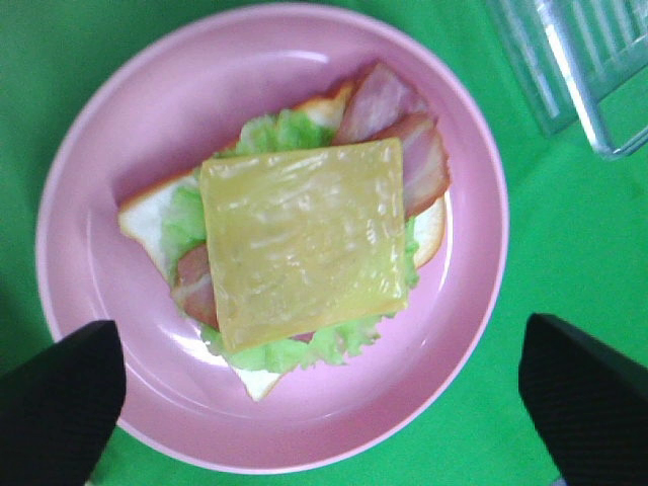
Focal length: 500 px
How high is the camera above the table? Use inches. Roughly 9.3 in.
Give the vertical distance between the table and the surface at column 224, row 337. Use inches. Roughly 1.3 in.
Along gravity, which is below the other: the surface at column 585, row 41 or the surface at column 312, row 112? The surface at column 585, row 41.
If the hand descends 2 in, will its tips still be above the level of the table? Yes.
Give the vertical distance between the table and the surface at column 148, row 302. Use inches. Roughly 0.0 in.
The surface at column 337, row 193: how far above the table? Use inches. Roughly 1.4 in.
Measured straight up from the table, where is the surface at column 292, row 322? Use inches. Roughly 1.3 in.
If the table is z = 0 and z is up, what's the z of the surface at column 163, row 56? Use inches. Roughly 1.2 in.
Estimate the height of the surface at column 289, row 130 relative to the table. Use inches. Roughly 1.1 in.
